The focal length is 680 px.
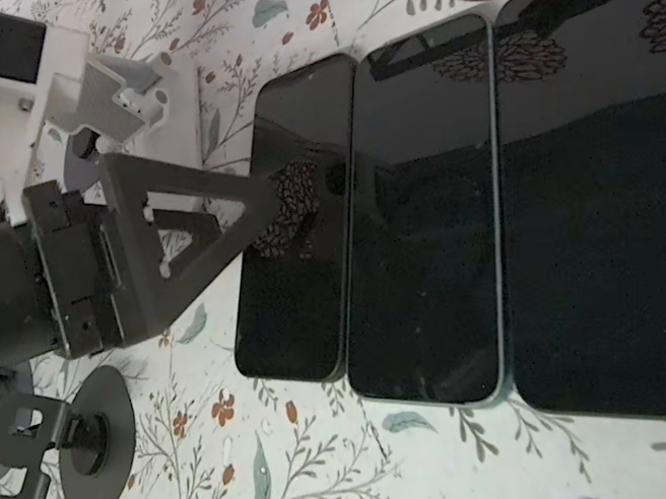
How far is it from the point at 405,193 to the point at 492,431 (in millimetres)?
92

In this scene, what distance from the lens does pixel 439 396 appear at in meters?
0.264

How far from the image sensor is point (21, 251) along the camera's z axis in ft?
0.852

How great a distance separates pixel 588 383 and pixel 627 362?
0.014 metres

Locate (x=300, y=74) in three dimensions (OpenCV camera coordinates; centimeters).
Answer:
(-1.9, -8.8, 35.2)

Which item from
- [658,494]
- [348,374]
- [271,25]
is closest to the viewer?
[658,494]

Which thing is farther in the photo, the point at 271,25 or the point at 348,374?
the point at 271,25

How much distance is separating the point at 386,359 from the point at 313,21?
181 mm

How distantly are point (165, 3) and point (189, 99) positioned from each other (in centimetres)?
10.9

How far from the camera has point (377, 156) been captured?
305 mm

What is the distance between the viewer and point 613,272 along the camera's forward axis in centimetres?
23.0

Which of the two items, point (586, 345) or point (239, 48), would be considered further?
point (239, 48)

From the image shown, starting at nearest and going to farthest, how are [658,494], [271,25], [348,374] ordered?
1. [658,494]
2. [348,374]
3. [271,25]

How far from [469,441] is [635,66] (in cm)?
13.5

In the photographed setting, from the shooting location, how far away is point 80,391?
44.1cm

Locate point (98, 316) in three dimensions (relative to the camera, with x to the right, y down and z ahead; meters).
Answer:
(-0.088, 0.023, 0.250)

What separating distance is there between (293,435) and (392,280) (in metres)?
0.083

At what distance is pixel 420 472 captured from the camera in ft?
0.890

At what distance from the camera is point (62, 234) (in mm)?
247

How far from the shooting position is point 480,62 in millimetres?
277

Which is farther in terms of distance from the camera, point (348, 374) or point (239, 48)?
point (239, 48)

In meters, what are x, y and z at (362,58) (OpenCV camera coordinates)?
(0.013, -0.087, 0.322)

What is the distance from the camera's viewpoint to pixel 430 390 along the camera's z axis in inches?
10.47
